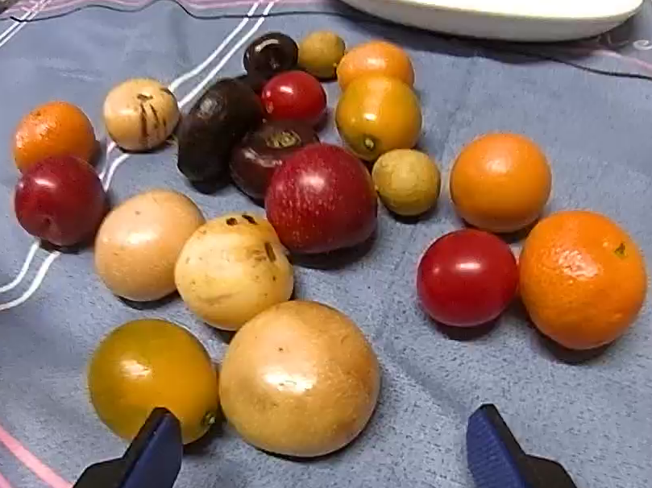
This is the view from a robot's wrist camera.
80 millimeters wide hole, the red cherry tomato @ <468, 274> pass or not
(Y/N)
Y
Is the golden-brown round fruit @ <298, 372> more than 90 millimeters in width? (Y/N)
N
